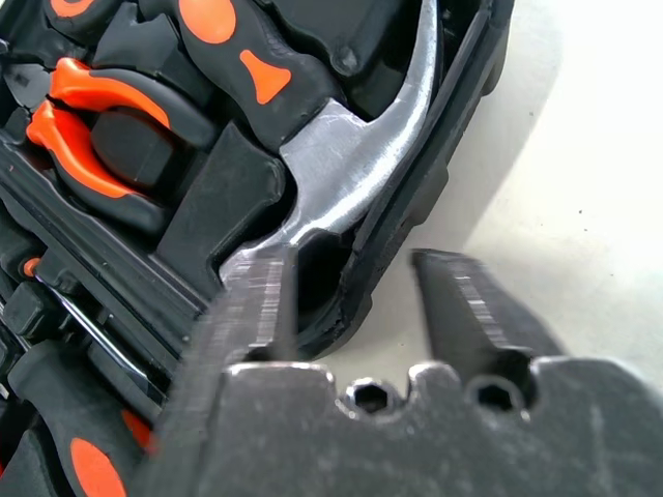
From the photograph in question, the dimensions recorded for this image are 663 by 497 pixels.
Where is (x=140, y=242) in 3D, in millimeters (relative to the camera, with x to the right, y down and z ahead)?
(-68, -2, 149)

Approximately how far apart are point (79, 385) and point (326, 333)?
105 millimetres

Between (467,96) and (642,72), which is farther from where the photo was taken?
(642,72)

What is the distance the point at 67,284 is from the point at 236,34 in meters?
0.11

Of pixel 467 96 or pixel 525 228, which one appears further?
pixel 525 228

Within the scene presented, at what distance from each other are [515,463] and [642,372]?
9.0cm

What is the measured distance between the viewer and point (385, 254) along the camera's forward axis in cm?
9.9

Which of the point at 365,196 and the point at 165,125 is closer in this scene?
the point at 365,196

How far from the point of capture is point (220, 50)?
0.423 ft

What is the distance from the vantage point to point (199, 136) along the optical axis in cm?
14.2

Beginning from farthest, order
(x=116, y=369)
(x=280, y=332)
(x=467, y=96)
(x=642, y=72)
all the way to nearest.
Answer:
(x=116, y=369) > (x=642, y=72) > (x=467, y=96) > (x=280, y=332)

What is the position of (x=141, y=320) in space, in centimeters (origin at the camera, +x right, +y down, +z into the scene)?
(-6.3, 2.5, 13.9)

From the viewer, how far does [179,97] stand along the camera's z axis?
14.6 centimetres

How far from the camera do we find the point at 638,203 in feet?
0.37

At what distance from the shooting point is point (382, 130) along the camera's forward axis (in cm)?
10.6

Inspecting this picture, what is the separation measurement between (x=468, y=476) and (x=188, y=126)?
137 mm

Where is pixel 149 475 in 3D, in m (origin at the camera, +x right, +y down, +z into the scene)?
(-0.019, 0.025, 0.045)

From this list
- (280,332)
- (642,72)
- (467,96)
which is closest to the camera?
(280,332)

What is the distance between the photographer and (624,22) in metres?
0.12

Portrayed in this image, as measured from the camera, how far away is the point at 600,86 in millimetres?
123

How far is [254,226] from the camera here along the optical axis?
12.9cm

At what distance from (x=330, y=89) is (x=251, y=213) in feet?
0.14

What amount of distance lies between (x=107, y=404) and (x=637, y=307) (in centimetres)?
16.4
